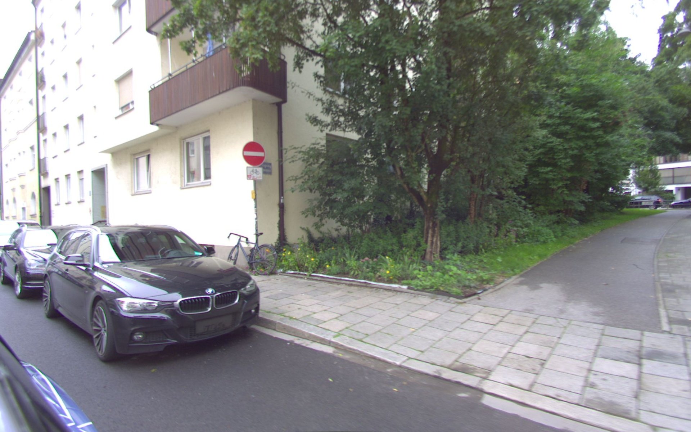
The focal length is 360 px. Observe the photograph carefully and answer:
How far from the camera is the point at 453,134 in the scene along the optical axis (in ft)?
25.4

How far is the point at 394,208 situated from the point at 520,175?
4280 millimetres

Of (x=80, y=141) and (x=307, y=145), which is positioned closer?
(x=307, y=145)

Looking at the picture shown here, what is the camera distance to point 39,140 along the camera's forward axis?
78.7ft

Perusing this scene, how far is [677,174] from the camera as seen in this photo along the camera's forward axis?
48.7m

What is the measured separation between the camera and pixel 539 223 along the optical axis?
11805mm

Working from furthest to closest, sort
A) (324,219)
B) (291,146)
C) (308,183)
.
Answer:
(324,219) → (291,146) → (308,183)

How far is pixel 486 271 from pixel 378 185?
2749 millimetres

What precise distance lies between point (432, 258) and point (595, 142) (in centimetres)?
808

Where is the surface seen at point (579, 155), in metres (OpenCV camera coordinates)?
(8.17, -1.97, 12.25)

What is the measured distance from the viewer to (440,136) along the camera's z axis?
822 centimetres

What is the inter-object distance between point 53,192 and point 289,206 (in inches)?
799

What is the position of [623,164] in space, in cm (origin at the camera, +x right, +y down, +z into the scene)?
(1310, -227, 1662)

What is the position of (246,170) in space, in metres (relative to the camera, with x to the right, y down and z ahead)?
(-2.35, -1.09, 9.04)

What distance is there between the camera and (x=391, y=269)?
7.41m

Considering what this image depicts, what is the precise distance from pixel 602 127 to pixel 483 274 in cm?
835

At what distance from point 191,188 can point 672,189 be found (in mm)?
62917

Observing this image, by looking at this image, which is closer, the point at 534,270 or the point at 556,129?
the point at 534,270

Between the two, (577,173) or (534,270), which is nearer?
(534,270)

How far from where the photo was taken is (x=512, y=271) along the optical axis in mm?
7421

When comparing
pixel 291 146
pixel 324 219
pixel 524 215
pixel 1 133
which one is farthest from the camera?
pixel 1 133

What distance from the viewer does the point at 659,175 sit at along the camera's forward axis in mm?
46673

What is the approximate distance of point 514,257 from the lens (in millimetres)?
8809
